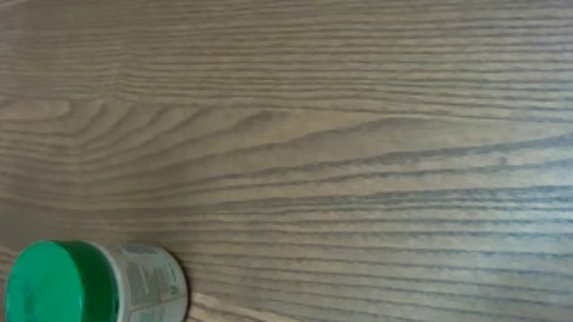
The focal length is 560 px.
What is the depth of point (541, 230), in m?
0.26
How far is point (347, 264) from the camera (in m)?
0.30
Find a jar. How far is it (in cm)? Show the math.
Position in the image: (96, 293)
Opposite edges: (5, 302), (186, 302)
Size in the image = 186 - 5 = 181 px
Physical size ≈ 10.0 cm
Distance from the camera = focal length * physical size / size in the image = 560 * 10.0 / 181 = 30.9 cm
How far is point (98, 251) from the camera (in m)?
0.30
